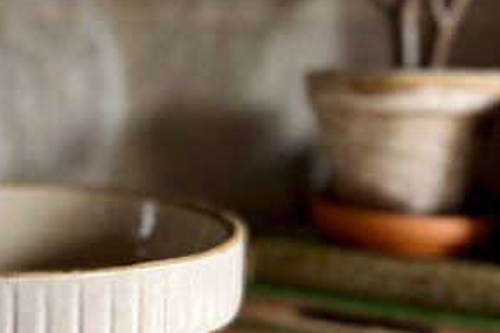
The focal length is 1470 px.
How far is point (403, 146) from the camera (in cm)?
81.9
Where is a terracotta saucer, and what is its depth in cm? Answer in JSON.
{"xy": [401, 229], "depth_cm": 82.2}
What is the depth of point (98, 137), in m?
0.975
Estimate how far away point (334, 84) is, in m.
0.824
